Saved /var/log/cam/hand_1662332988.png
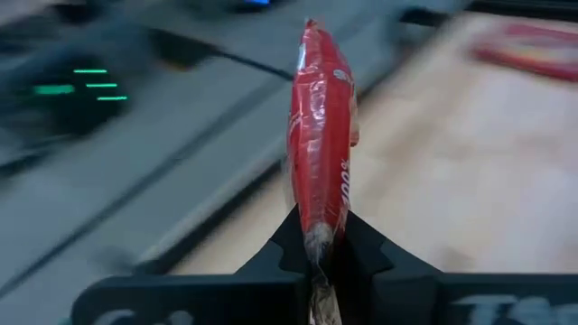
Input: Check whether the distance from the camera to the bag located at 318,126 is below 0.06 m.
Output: no
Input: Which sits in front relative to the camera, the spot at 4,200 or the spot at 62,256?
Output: spot at 62,256
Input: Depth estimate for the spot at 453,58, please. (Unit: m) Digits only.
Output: 0.46
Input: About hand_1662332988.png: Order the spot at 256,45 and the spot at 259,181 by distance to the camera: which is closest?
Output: spot at 259,181
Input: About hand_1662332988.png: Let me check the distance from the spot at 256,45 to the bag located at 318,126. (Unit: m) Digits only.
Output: 2.66
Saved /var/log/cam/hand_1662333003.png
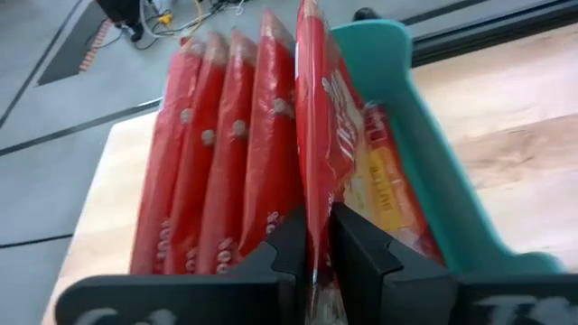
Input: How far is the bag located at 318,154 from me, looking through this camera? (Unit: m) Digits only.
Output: 0.09
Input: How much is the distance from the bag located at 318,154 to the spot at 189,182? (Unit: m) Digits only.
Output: 0.05
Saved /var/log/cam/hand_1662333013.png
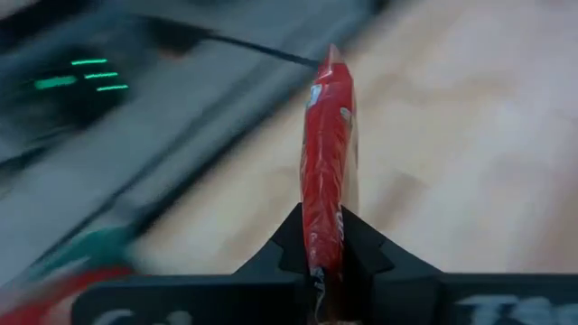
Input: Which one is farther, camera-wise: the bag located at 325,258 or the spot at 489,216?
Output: spot at 489,216
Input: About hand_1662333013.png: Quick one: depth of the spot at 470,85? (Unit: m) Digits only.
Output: 0.37
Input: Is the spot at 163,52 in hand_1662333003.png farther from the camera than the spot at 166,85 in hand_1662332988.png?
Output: no
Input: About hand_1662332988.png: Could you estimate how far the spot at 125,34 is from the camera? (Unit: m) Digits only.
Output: 2.29
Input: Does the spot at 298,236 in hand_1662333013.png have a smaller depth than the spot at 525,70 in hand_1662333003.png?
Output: yes
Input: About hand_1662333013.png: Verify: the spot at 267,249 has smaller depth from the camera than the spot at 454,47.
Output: yes
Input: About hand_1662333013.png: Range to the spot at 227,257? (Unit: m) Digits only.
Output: 0.31
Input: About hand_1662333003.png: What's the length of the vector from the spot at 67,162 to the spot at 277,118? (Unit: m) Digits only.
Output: 1.88
